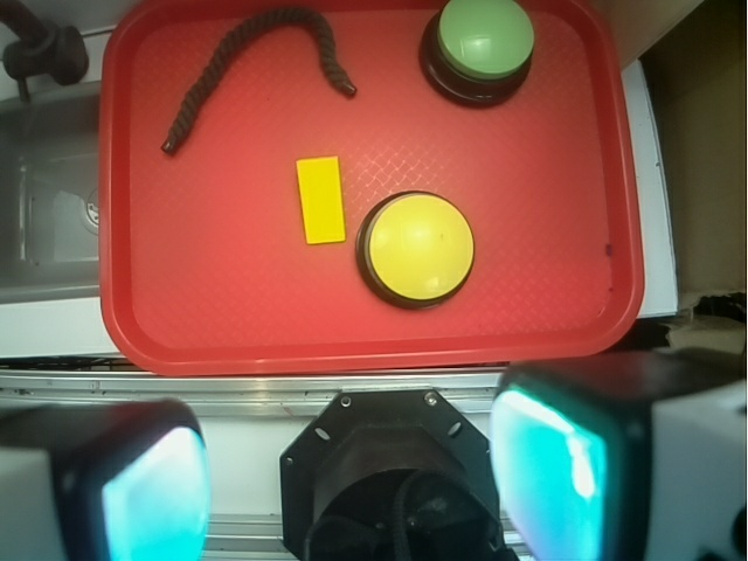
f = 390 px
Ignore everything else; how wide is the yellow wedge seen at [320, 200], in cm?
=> About 3.1cm across.
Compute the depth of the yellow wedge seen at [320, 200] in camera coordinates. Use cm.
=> Roughly 28.2cm from the viewpoint.
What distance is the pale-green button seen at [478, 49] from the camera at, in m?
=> 0.264m or so.
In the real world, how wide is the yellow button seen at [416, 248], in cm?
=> Somewhere near 7.4cm.
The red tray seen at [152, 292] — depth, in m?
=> It's about 0.286m away.
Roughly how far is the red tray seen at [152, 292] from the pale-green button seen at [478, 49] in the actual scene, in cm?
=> Approximately 29.7cm.
